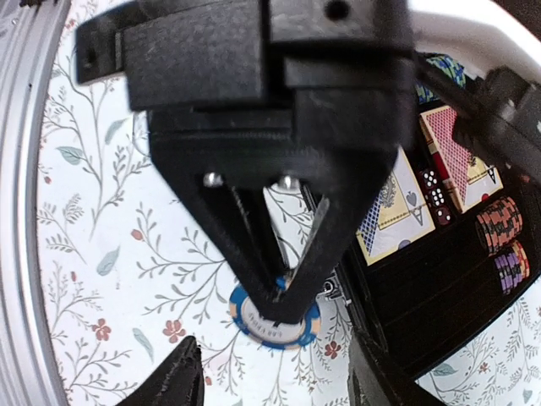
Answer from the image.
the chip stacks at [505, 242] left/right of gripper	right
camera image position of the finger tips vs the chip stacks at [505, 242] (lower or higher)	lower
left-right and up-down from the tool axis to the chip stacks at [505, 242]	right 0.198 m; down 0.025 m
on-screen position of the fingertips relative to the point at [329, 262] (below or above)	below
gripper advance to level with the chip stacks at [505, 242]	0.093 m
